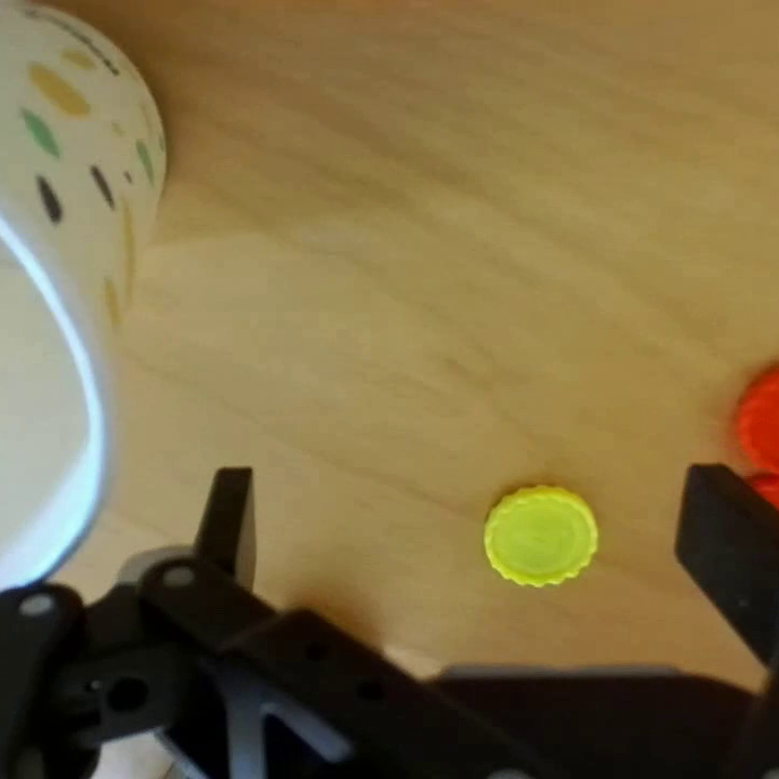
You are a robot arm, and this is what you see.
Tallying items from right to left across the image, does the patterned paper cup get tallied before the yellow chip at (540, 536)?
No.

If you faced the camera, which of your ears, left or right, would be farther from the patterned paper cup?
Left.

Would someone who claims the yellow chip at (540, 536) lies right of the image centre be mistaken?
No.

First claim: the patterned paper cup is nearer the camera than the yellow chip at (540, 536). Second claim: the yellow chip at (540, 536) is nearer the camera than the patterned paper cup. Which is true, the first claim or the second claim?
The first claim.

